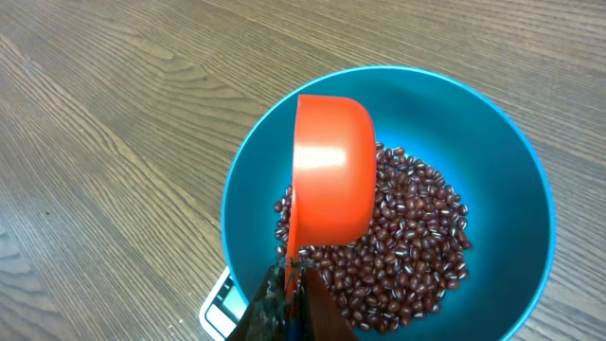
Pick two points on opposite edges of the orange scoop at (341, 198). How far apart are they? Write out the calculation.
True size ~ 2.8 cm
Opposite edges: (293, 195), (373, 201)
Apparent size = sqrt((373 - 293)**2 + (201 - 195)**2) = 80 px
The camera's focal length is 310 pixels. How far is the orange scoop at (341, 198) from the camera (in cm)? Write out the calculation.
Depth = focal length * true size / apparent size = 310 * 2.8 / 80 = 10.8 cm
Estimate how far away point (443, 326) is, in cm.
16.3
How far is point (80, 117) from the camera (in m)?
0.390
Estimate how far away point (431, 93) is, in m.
0.184
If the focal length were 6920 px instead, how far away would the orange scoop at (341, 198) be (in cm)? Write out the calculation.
Depth = focal length * true size / apparent size = 6920 * 2.8 / 80 = 242.2 cm
